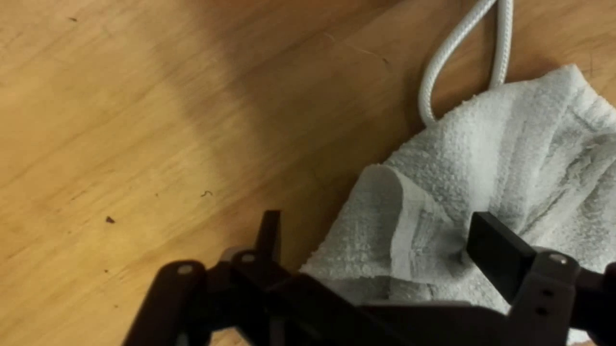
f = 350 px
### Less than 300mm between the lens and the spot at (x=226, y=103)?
Yes.

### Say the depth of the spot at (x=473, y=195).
About 159mm.

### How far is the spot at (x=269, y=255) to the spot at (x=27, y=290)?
About 153mm.

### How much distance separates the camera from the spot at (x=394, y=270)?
About 151mm.

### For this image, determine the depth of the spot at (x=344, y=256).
About 157mm.

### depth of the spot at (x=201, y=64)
About 166mm.

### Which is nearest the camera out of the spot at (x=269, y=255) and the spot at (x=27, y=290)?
The spot at (x=269, y=255).

